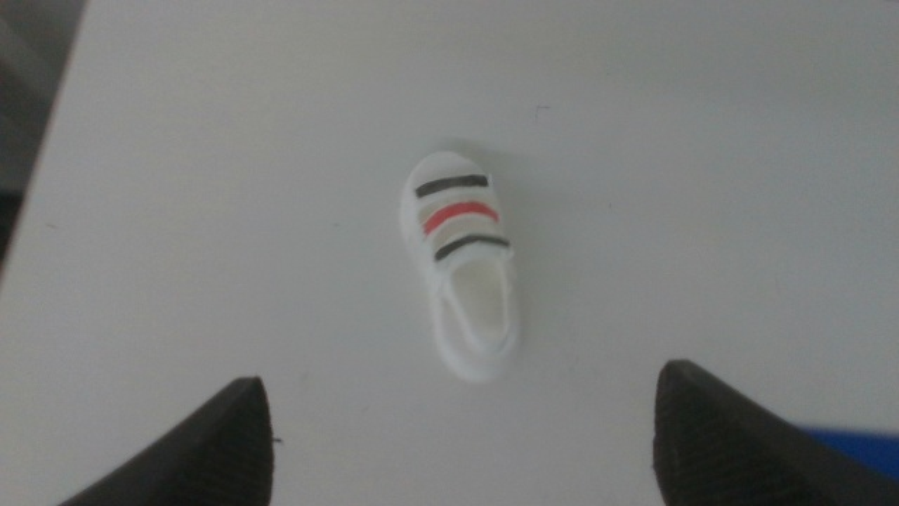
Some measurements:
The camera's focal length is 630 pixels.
Measured at the fingertips, my distance to the shoe is 20.3 cm.
